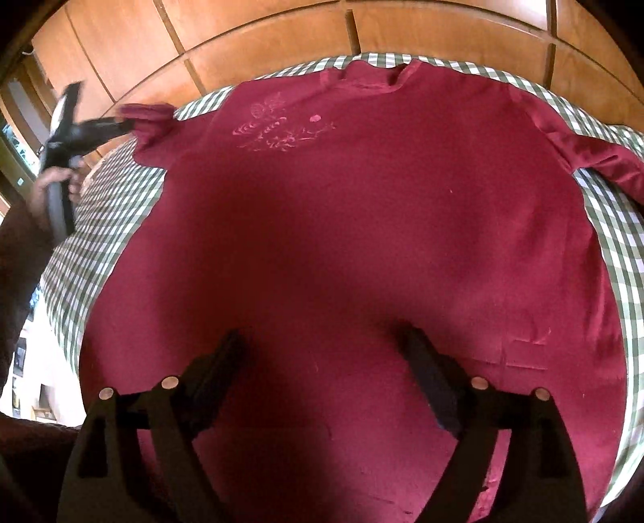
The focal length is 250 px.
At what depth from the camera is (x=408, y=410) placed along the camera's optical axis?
0.090m

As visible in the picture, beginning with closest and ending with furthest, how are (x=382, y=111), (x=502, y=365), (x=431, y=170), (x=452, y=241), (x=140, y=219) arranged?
1. (x=502, y=365)
2. (x=452, y=241)
3. (x=431, y=170)
4. (x=382, y=111)
5. (x=140, y=219)

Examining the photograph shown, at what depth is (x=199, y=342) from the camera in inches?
4.92

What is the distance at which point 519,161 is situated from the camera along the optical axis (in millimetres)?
127

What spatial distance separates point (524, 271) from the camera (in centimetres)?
10.1

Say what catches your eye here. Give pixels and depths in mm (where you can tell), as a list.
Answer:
- red shirt (342, 241): 135 mm
- checked table (101, 209)

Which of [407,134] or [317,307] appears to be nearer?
[317,307]

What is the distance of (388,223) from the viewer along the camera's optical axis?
0.134 m

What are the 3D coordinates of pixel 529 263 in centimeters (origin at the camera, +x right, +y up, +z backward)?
(11.4, 0.3, -10.1)

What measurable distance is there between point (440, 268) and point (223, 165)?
188 mm

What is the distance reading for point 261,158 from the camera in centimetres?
18.7

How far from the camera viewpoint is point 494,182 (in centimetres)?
12.7

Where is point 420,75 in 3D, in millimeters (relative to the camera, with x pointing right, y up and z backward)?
(114, 221, -202)

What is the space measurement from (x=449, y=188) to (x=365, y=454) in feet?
0.502

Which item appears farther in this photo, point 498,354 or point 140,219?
point 140,219

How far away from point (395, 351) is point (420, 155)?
0.426 ft

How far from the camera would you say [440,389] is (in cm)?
7.2

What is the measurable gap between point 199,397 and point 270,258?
0.089 m
